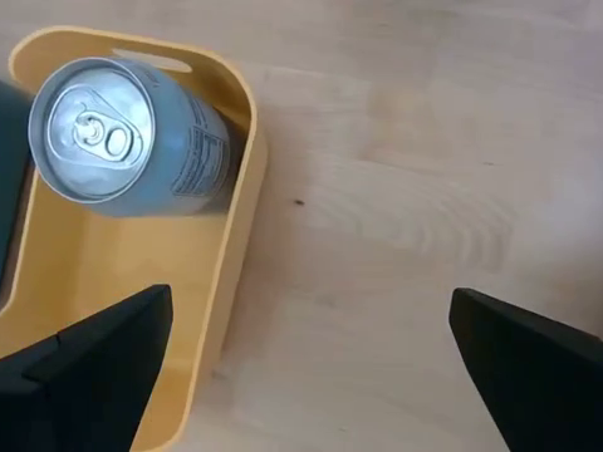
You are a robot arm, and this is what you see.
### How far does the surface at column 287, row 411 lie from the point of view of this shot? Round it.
0.27 meters

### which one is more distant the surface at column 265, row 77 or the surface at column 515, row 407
the surface at column 265, row 77

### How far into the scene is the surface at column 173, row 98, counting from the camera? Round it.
0.15 meters

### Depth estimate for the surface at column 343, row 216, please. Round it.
0.26 meters

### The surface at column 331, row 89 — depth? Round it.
0.26 meters

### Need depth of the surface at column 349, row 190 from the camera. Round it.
0.26 meters

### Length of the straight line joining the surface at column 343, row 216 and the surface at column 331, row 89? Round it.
0.08 meters

